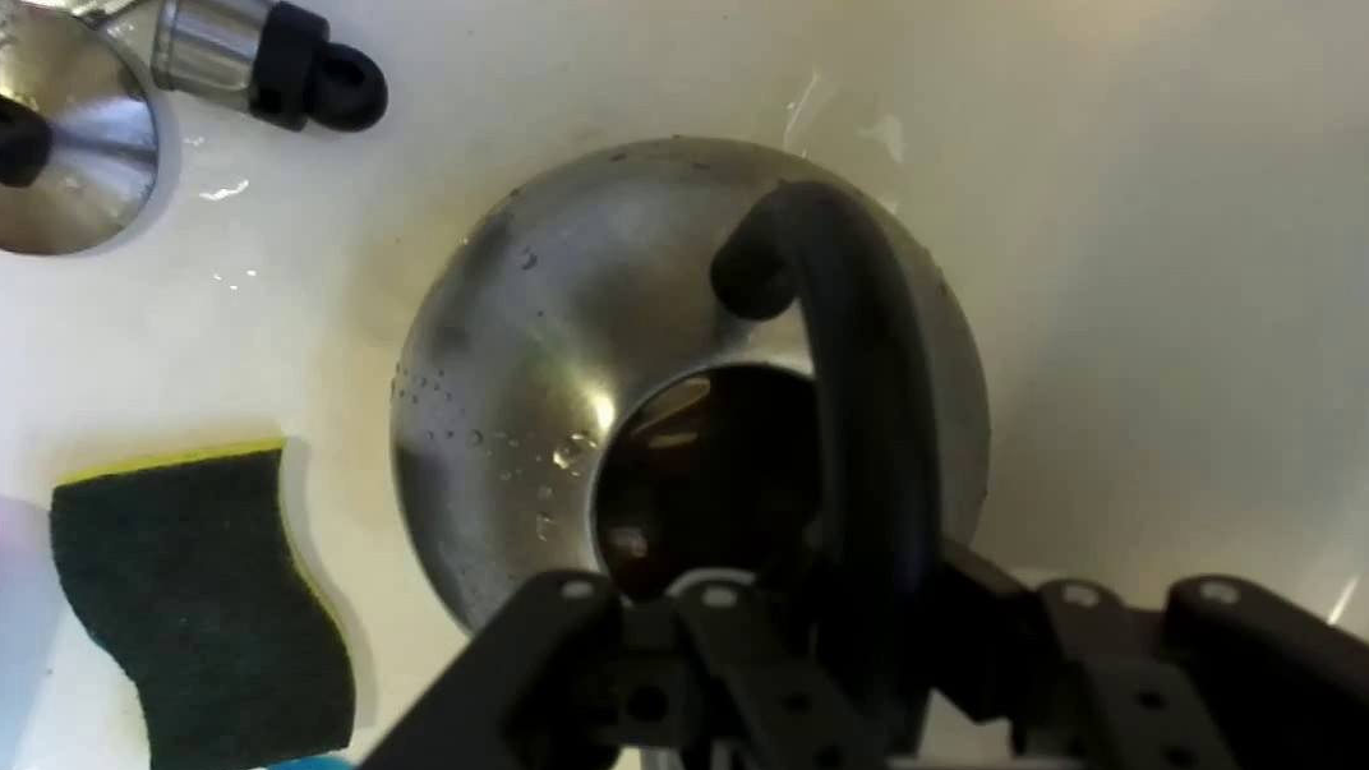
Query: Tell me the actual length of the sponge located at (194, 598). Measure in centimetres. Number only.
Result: 11.4
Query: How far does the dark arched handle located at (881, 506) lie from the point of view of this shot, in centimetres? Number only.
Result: 13.4
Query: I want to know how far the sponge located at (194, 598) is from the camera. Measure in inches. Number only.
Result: 12.5
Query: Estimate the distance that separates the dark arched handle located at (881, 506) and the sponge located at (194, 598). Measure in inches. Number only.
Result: 10.6
